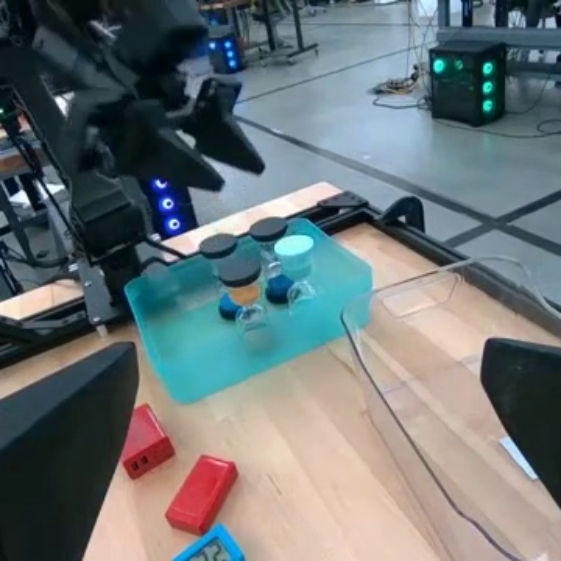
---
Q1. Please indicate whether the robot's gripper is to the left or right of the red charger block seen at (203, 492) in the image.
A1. Right.

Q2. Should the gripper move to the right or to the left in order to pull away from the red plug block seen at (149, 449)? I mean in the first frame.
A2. Right.

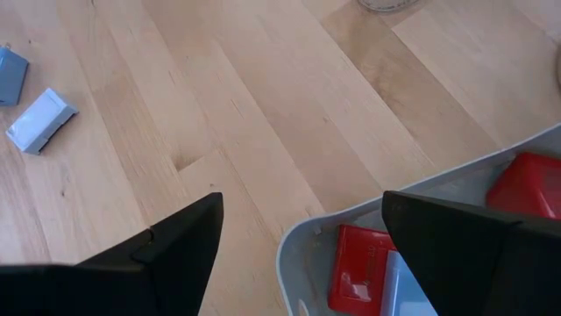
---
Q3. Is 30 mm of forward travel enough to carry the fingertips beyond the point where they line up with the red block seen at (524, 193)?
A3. No.

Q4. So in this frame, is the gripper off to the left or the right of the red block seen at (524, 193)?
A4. Left.

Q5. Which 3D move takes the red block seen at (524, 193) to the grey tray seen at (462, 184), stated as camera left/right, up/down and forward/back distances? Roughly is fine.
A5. 4 mm to the left, 1 mm up and 50 mm forward.

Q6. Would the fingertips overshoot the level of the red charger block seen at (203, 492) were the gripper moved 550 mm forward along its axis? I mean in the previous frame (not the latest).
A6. Yes.

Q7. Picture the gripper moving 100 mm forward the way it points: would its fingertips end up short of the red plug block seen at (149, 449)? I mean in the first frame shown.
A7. Yes.

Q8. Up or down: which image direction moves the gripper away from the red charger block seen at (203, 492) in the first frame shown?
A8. Up.

